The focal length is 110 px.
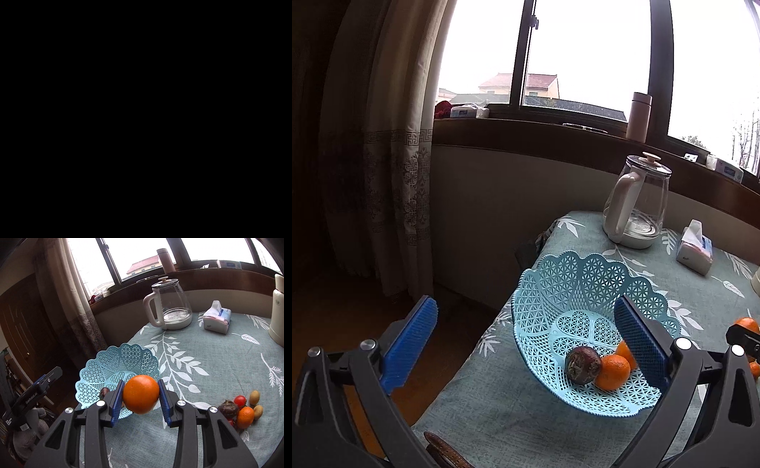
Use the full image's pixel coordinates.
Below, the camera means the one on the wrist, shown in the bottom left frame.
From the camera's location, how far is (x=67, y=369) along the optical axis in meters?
1.423

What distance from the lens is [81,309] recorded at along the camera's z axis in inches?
30.38

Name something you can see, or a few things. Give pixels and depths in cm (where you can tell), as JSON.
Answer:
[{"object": "glass kettle", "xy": [170, 305]}, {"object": "light blue lattice basket", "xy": [115, 360], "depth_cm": 31.9}, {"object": "dark fruit", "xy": [228, 408]}, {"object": "cream thermos", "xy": [278, 309]}, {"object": "tissue pack", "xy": [217, 317], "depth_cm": 28.4}]

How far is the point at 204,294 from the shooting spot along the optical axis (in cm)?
43.5

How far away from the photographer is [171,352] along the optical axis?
1.035 feet

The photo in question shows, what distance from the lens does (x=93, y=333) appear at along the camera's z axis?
89.7 centimetres

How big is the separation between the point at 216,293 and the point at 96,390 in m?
0.660

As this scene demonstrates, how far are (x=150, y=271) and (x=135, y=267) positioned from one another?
0.452 feet

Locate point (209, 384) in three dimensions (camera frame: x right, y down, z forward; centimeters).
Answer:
(14.7, 6.4, 19.6)

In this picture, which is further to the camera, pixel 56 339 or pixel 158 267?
pixel 56 339

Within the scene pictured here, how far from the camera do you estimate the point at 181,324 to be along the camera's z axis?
0.392 m

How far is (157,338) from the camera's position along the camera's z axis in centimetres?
39.2

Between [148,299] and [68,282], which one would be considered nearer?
[148,299]

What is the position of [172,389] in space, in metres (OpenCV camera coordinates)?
(0.070, 0.076, 0.226)

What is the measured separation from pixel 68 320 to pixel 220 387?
1204mm

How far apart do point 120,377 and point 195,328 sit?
0.314 m

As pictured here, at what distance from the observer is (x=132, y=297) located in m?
0.645
